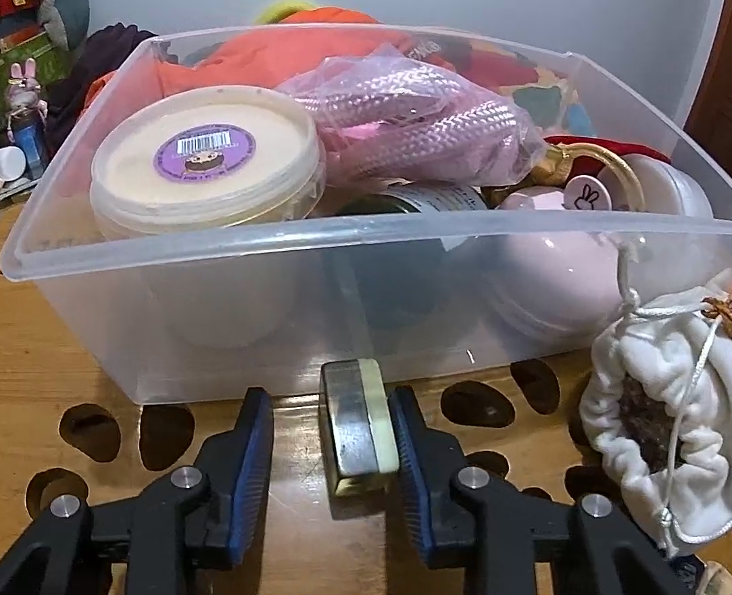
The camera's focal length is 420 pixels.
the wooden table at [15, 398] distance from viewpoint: 11 cm
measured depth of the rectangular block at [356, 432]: 10 cm
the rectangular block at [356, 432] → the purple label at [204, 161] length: 8 cm
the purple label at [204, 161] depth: 10 cm
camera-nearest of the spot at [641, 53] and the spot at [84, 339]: the spot at [84, 339]
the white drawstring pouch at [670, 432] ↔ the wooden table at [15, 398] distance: 23 cm
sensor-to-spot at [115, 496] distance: 10 cm
